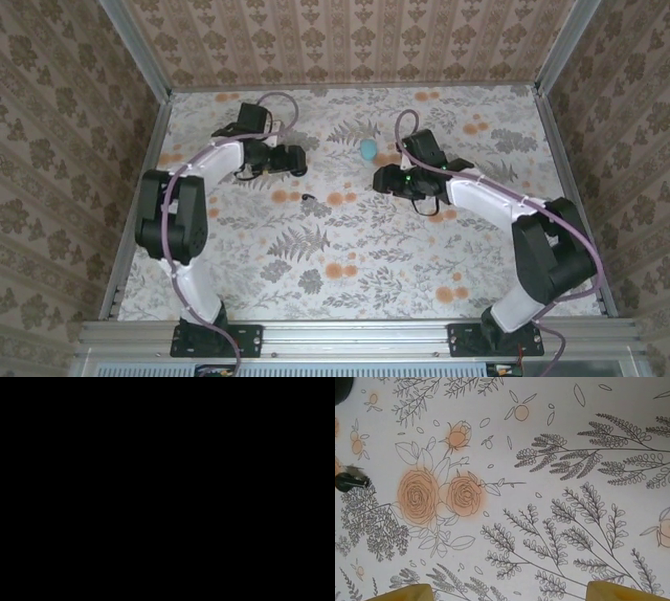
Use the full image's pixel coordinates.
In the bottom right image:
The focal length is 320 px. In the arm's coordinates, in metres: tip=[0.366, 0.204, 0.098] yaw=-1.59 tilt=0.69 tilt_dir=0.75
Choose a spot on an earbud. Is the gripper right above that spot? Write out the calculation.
Earbud: at (351, 481)
Where the gripper would land: (588, 548)
Offset right in the picture ≈ -0.183 m
Offset up in the picture ≈ 0.039 m
Picture right, in the arm's axes = (cos(yaw), sin(yaw)) = (cos(-1.59), sin(-1.59)) = (-0.019, -1.000)
Picture up, in the arm's axes = (-sin(yaw), cos(yaw)) = (1.000, -0.019)
Move = offset right × picture right + offset up × picture up = -0.183 × (-0.019, -1.000) + 0.039 × (1.000, -0.019) = (0.042, 0.182) m
Goal = tip + move = (0.366, 0.204) + (0.042, 0.182) = (0.408, 0.386) m
Distance to move = √(0.042² + 0.182²) = 0.187 m
Lined up (within 0.02 m)? 0.187 ≥ 0.02, so no
